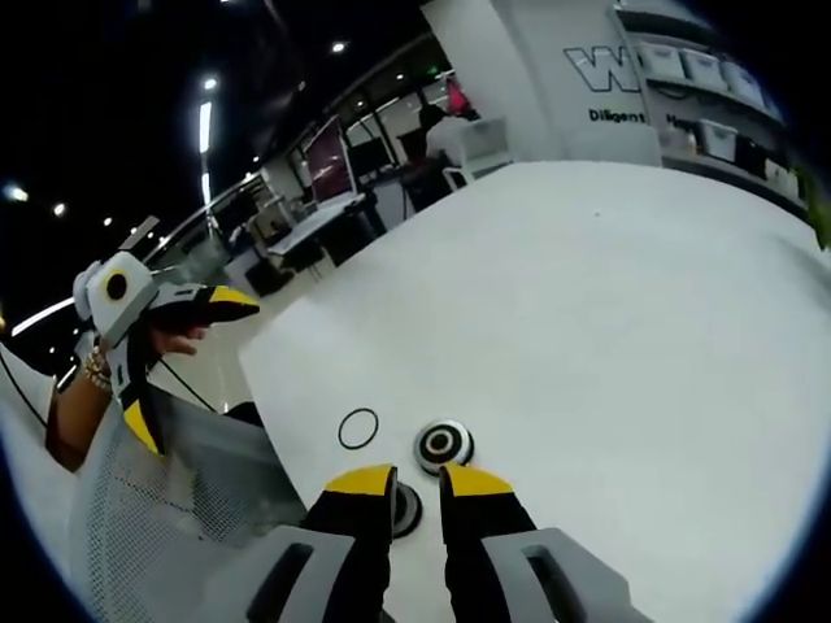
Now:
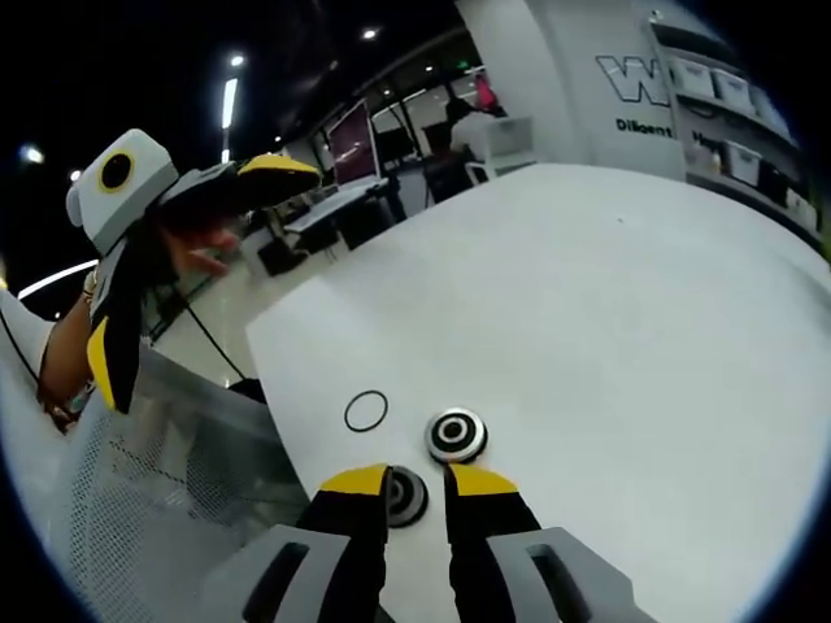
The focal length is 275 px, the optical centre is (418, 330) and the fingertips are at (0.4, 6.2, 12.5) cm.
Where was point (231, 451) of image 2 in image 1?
[234, 476]
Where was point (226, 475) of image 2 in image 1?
[231, 500]
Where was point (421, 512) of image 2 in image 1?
[416, 522]
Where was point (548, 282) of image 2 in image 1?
[527, 285]
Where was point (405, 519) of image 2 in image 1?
[401, 530]
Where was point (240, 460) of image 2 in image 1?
[243, 484]
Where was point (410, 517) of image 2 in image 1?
[405, 528]
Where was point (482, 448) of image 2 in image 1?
[469, 457]
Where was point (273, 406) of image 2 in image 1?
[269, 429]
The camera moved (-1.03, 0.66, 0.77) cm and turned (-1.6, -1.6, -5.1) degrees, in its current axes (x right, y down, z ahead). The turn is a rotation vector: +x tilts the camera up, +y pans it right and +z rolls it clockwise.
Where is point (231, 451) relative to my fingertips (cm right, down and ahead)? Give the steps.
Match in image 1: (234, 476)
Lens distortion: too large to triangulate
Depth ≈ 21.7 cm
Right of the camera ≈ -19.5 cm
Down from the camera ≈ 12.6 cm
From the fingertips = (right, down, depth) - fingertips = (-19.5, 12.6, 21.7) - (0.4, 6.2, 12.5) = (-19.9, 6.4, 9.2) cm
Between the fingers? no
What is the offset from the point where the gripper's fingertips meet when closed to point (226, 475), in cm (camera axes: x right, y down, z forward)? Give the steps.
Match in image 1: (231, 500)
Lens distortion: too large to triangulate
Depth ≈ 19.1 cm
Right of the camera ≈ -18.8 cm
Down from the camera ≈ 14.2 cm
From the fingertips = (right, down, depth) - fingertips = (-18.8, 14.2, 19.1) - (0.4, 6.2, 12.5) = (-19.2, 8.0, 6.6) cm
Between the fingers? no
